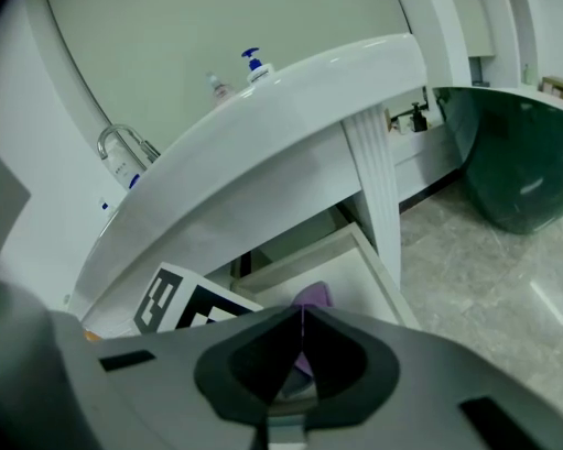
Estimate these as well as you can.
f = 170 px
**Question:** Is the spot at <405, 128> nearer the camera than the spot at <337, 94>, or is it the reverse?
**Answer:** the spot at <337, 94>

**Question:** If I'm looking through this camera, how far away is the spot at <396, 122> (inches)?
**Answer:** 26 in

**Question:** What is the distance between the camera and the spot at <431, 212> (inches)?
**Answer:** 28 in

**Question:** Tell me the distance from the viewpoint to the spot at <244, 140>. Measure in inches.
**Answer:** 4 in

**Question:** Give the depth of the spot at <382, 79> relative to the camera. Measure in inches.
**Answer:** 3 in

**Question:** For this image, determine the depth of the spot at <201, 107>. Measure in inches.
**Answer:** 24 in

